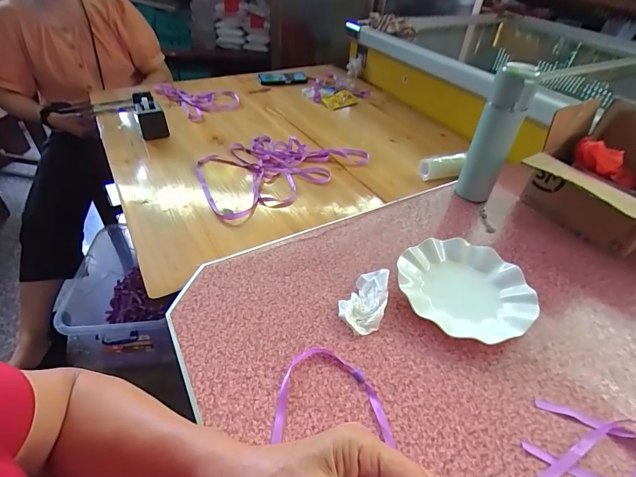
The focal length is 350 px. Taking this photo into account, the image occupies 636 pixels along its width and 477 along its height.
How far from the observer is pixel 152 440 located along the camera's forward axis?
26.6 cm

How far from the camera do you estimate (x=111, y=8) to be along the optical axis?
1271mm

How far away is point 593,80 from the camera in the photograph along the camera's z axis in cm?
131.4

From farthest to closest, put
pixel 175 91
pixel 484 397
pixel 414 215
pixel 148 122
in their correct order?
1. pixel 175 91
2. pixel 148 122
3. pixel 414 215
4. pixel 484 397

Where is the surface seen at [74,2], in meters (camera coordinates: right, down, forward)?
(-0.862, -0.834, 1.245)

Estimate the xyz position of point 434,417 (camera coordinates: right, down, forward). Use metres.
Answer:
(0.127, 0.196, 0.386)

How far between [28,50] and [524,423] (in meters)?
1.635

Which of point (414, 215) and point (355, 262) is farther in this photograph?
point (414, 215)

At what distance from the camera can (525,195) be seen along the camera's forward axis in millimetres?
676

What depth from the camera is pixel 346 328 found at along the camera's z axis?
462 millimetres

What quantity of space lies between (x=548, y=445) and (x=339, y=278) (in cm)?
30.5

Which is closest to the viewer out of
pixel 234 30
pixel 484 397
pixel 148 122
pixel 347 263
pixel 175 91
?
pixel 484 397

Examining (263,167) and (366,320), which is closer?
(366,320)

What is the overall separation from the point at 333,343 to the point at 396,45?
1005 mm

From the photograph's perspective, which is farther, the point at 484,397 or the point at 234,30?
the point at 234,30

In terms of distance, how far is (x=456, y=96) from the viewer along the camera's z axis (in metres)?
1.318

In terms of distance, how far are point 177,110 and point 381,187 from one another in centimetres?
64.9

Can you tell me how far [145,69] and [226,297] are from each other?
1.197 meters

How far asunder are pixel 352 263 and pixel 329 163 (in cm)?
33.1

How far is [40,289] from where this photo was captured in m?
1.315

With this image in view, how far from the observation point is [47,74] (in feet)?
3.939

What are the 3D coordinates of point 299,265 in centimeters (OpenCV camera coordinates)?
(-2.8, 4.2, 54.2)

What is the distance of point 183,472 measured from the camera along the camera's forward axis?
24.1cm
